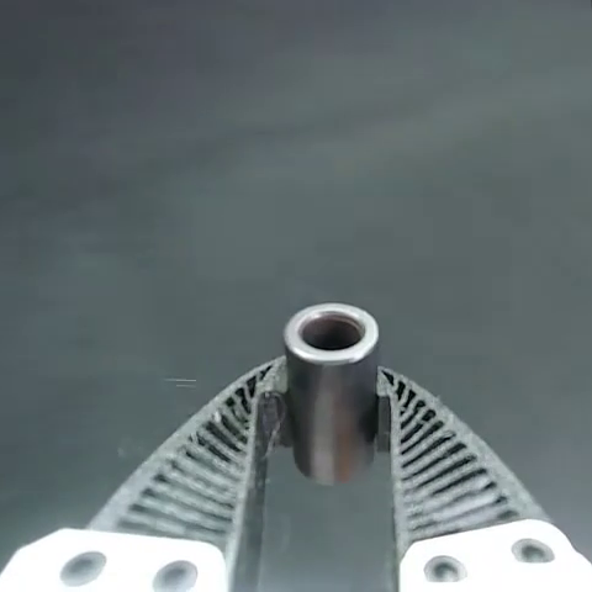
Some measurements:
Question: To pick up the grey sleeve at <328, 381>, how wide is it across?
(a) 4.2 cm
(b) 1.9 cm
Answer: (b) 1.9 cm

